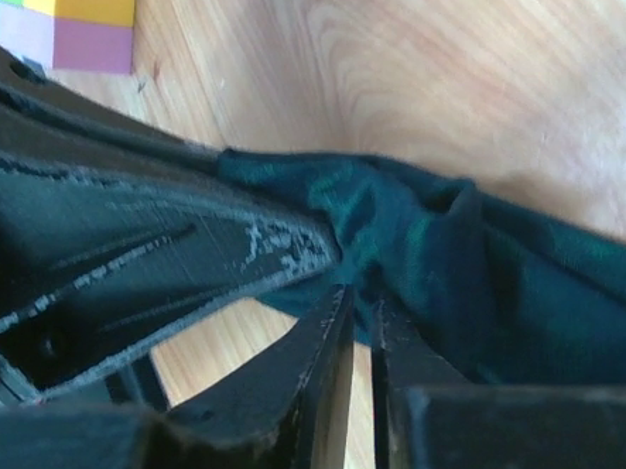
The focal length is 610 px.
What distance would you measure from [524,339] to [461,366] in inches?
0.61

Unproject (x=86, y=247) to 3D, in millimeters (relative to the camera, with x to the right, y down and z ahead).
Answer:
(-52, 3, 147)

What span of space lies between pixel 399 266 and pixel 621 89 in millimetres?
62

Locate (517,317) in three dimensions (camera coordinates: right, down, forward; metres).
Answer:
(0.047, 0.019, 0.133)

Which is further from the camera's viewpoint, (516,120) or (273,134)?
(273,134)

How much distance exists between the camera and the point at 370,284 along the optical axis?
15.2cm

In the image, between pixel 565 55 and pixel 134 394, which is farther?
pixel 134 394

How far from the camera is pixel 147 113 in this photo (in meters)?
0.262

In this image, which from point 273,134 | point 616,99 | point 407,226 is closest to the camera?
point 616,99

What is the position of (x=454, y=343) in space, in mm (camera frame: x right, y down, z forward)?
(32, 25, 133)

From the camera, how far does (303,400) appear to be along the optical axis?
8.7 cm

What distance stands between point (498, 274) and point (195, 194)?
7.1 centimetres

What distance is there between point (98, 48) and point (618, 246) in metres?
0.217

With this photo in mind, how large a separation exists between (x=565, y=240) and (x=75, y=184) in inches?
4.20

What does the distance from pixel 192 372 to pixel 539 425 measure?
0.239 meters

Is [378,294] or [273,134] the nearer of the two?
[378,294]

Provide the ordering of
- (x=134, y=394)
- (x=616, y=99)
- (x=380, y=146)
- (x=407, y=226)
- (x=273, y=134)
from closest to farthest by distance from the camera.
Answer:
(x=616, y=99) < (x=407, y=226) < (x=380, y=146) < (x=273, y=134) < (x=134, y=394)

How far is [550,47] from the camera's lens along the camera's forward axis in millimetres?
127

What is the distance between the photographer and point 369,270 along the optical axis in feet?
0.497

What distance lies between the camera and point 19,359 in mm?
146

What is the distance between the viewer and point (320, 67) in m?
0.182

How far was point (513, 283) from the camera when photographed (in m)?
0.133

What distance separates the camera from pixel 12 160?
12.6 cm
